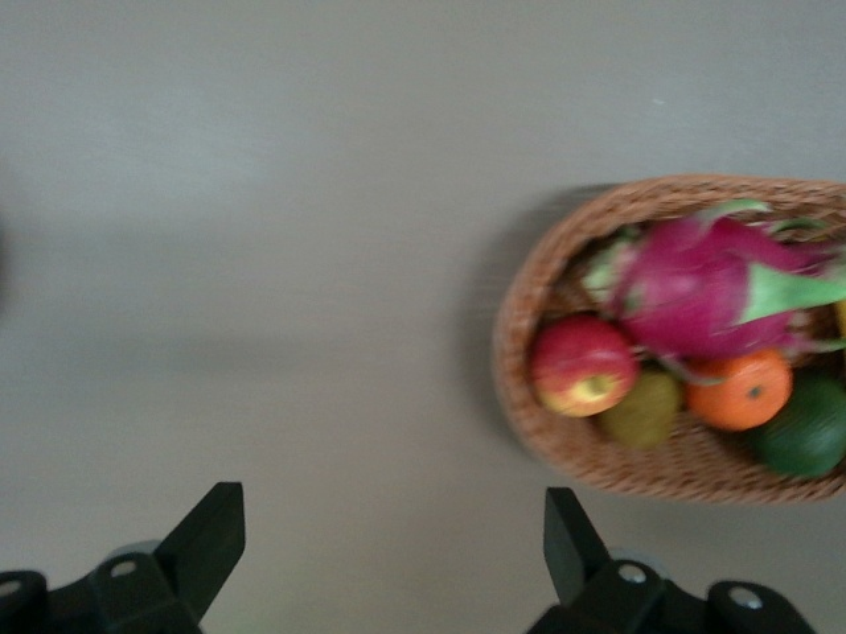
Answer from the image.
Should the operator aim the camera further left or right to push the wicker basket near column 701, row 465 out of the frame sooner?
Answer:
left
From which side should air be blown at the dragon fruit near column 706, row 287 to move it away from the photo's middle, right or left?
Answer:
left
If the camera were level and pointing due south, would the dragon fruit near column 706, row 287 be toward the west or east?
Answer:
west
